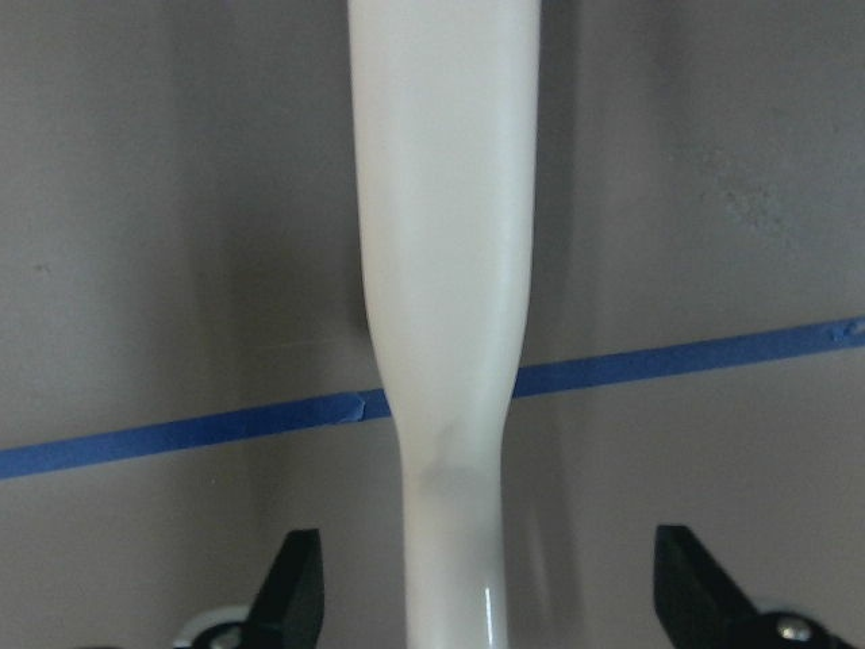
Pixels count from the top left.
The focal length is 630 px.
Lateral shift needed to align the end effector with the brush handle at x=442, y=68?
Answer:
0.4 inches left
